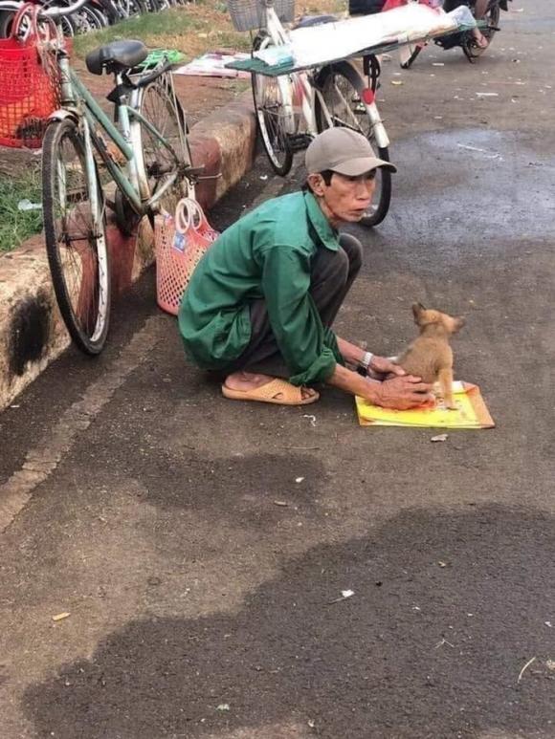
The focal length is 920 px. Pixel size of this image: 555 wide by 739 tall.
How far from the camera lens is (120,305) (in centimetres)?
473

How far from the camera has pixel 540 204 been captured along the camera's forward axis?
629cm

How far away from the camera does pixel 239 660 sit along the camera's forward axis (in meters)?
2.48

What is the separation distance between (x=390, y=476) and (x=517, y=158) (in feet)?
15.5

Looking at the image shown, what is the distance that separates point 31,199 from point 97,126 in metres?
0.69

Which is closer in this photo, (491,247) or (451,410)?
(451,410)

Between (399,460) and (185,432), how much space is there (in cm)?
83

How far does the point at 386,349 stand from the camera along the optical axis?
430cm

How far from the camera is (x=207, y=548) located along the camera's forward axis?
9.57 feet

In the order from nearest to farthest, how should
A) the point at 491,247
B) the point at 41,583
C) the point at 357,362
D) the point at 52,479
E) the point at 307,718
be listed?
1. the point at 307,718
2. the point at 41,583
3. the point at 52,479
4. the point at 357,362
5. the point at 491,247

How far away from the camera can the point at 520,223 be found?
5.96 m

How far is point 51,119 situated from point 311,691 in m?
2.57

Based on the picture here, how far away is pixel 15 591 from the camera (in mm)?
2721

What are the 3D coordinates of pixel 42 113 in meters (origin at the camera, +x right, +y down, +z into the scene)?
(-0.99, -1.09, 3.91)

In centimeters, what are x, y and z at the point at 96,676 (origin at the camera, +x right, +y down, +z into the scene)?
(-48, 81, 242)

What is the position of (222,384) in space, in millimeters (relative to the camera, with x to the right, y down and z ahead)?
(-235, 65, 3932)

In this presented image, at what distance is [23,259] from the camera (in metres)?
4.05

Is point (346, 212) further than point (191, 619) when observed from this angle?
Yes

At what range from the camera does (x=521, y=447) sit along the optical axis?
138 inches

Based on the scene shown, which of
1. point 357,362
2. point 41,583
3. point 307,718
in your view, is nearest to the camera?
point 307,718

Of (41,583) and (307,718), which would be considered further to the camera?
(41,583)

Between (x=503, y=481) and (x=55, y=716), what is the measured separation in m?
1.74

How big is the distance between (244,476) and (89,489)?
0.55m
